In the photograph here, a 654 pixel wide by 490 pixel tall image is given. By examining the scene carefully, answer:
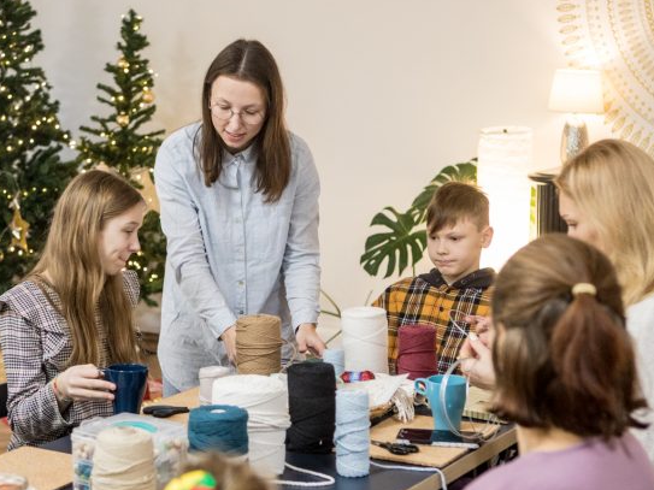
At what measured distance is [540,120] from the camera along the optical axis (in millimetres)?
5369

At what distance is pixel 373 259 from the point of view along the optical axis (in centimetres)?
515

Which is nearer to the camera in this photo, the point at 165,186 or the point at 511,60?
the point at 165,186

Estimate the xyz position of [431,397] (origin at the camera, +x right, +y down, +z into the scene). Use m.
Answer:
(0.21, 0.31, 2.43)

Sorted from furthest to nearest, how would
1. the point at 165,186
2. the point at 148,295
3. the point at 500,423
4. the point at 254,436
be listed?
the point at 148,295 > the point at 165,186 > the point at 500,423 > the point at 254,436

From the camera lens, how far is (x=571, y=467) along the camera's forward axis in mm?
1525

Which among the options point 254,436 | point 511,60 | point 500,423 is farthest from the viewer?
point 511,60

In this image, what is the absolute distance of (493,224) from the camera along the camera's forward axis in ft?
16.3

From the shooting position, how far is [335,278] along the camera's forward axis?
6038mm

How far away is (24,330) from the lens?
8.70ft

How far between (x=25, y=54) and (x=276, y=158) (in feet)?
11.0

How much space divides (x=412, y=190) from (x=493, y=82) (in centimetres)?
65

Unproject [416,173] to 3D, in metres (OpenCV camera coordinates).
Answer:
(0.42, -0.34, 5.72)

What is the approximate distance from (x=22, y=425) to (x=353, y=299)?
11.7 feet

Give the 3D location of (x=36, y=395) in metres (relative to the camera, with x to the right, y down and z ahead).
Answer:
(-0.62, 0.32, 2.54)

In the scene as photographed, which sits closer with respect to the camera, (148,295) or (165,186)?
(165,186)

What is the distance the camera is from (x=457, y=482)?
2955 mm

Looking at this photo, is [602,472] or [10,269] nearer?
[602,472]

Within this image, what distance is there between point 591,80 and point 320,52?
4.81 feet

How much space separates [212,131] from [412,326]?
27.4 inches

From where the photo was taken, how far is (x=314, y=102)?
599cm

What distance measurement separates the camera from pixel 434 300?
3.41m

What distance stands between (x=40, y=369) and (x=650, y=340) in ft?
4.34
